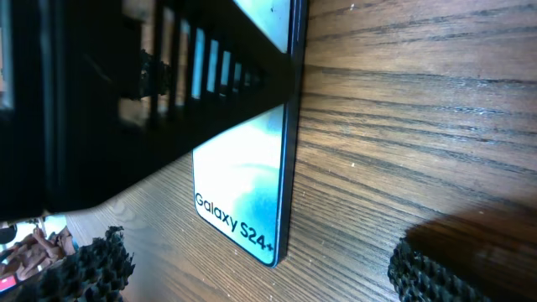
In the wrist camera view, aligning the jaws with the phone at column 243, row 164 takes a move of 0.5 in left and 0.2 in up.
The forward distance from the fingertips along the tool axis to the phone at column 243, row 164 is 2.2 in.
